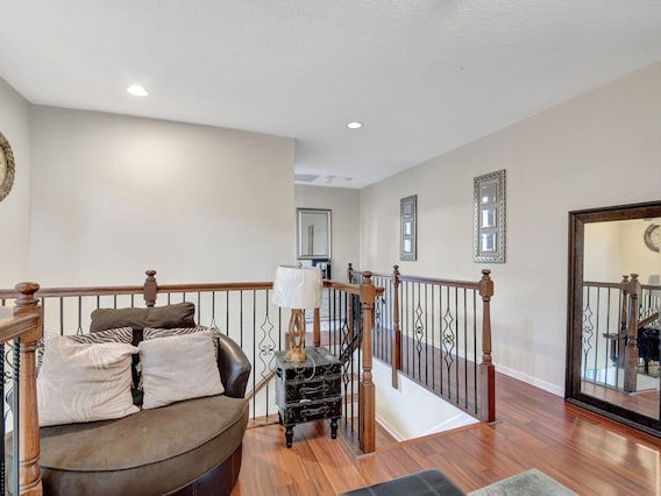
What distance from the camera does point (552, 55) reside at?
2.34 metres

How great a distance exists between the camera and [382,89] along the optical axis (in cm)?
285

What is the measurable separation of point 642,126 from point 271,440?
3.54m

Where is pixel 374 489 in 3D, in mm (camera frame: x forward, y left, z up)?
(1309, -168, -929)

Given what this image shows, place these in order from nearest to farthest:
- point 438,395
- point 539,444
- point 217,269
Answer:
point 539,444 → point 438,395 → point 217,269

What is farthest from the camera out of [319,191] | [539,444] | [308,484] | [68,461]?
[319,191]

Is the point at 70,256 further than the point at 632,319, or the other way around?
the point at 70,256

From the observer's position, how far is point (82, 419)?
162 cm

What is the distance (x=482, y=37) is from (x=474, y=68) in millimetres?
360

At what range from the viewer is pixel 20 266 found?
307 cm

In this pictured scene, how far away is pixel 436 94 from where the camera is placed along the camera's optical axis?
9.66 feet

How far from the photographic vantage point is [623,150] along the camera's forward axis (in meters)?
2.65

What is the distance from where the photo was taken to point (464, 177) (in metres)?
4.26

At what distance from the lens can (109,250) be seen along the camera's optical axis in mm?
3418

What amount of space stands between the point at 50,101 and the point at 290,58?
7.87ft

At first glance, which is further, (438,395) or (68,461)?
(438,395)

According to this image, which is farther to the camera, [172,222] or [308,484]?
[172,222]

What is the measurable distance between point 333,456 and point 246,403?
0.70 metres

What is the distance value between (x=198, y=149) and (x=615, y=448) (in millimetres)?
4345

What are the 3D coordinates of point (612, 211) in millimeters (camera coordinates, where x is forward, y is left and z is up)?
(2660, -2222, 290)

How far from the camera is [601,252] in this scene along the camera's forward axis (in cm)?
275

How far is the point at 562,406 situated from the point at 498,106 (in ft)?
8.85

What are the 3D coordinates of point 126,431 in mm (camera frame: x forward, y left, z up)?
(1563, 934, -838)
